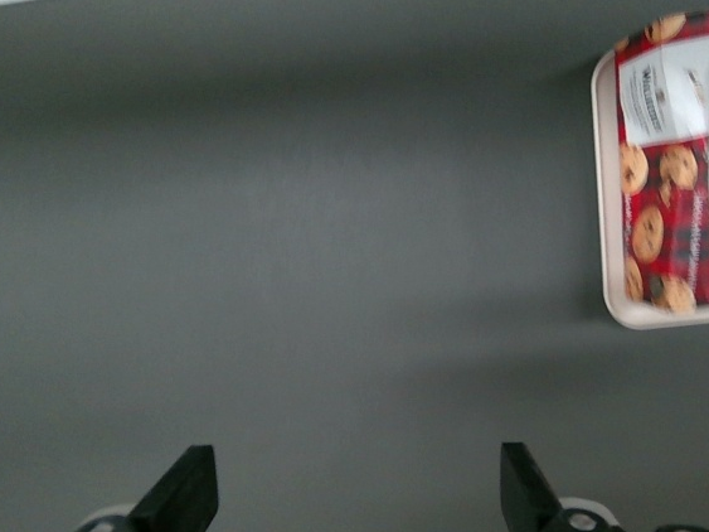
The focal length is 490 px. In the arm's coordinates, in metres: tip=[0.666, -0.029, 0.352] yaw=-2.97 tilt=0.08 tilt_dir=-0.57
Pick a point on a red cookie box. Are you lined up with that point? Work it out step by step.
Red cookie box: pixel (665, 163)
Where the gripper would land: (397, 303)
Offset right in the picture ≈ 0.227 m
Offset up in the picture ≈ 0.128 m
Picture right, in the arm's axes = (cos(yaw), sin(yaw)) = (cos(-2.97), sin(-2.97)) = (-0.985, -0.171)
Picture up, in the arm's axes = (-sin(yaw), cos(yaw)) = (0.171, -0.985)
Move = offset right × picture right + offset up × picture up = 0.227 × (-0.985, -0.171) + 0.128 × (0.171, -0.985) = (-0.202, -0.165) m
Goal = tip + move = (0.666, -0.029) + (-0.202, -0.165) = (0.464, -0.194) m
Distance to move = √((-0.202)² + (-0.165)²) = 0.261 m
Lined up (within 0.02 m)? 0.261 ≥ 0.02, so no
